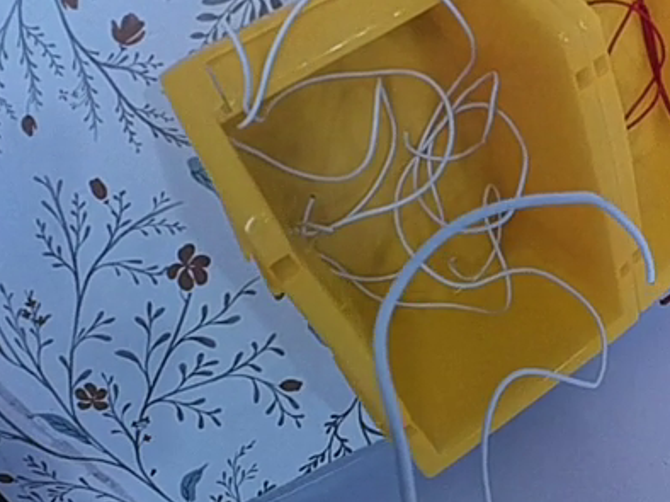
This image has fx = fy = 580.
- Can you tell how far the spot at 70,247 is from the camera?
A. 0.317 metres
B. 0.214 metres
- B. 0.214 metres
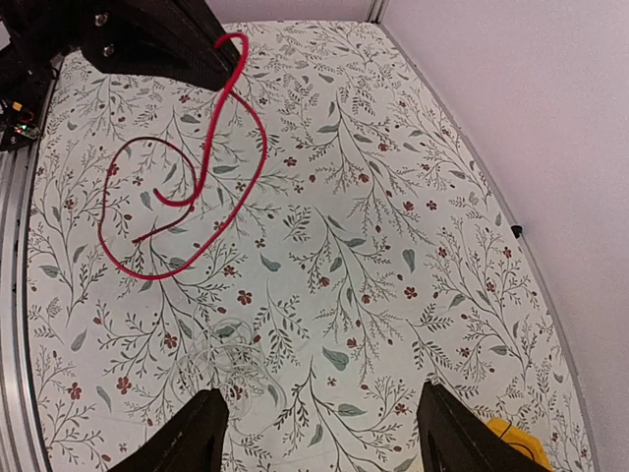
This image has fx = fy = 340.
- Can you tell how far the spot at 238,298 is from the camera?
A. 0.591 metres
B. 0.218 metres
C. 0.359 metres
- C. 0.359 metres
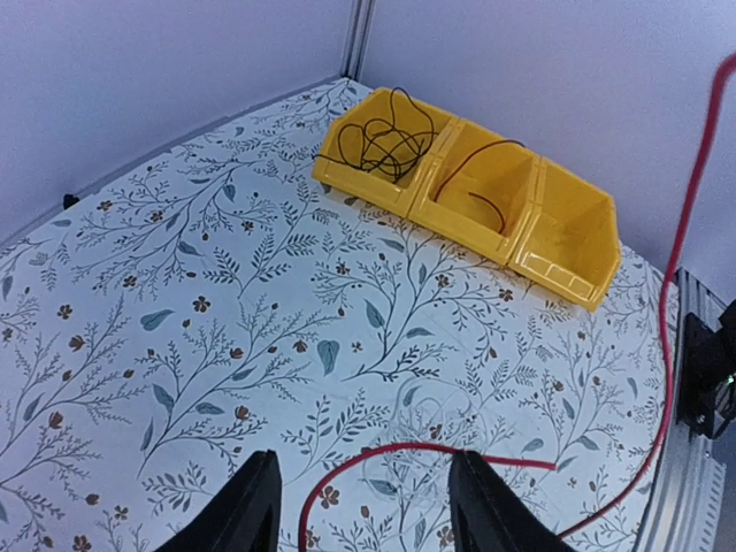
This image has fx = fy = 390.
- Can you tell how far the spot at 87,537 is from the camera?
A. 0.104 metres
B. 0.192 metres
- B. 0.192 metres
